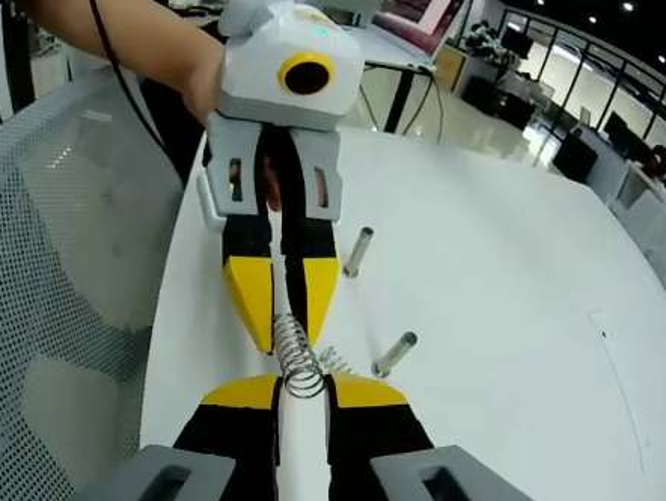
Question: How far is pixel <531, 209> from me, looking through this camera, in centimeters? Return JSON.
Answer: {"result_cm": 56.0}

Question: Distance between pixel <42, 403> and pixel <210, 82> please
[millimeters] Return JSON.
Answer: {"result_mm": 255}

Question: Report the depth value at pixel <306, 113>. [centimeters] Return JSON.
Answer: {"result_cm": 16.8}

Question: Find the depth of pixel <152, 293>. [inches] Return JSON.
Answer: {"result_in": 11.0}

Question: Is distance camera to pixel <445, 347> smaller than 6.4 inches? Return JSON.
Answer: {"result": false}

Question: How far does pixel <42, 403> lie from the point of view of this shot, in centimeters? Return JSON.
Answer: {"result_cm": 12.5}

